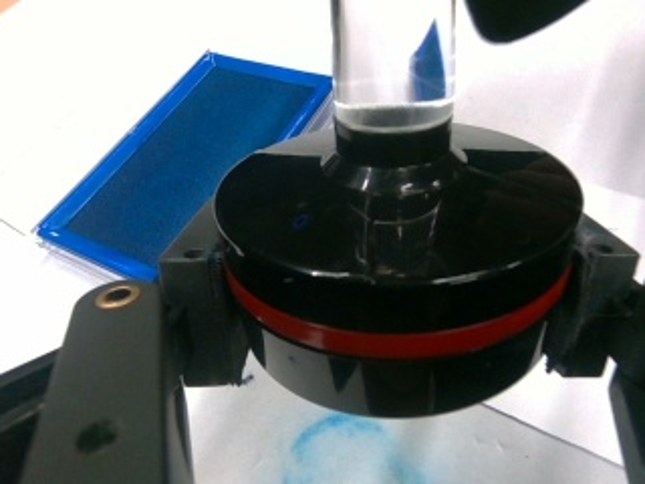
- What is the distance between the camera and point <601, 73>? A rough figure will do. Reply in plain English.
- From the viewpoint of this photo, point <601, 73> is 0.21 meters away.
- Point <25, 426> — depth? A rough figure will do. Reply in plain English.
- Measured from the camera, point <25, 426> is 0.07 meters away.
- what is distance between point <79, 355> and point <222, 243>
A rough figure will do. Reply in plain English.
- Going straight from point <79, 355> to point <222, 243> covers 0.03 meters.
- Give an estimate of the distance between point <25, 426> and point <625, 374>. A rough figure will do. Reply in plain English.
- Measured point to point, point <25, 426> and point <625, 374> are 0.09 meters apart.
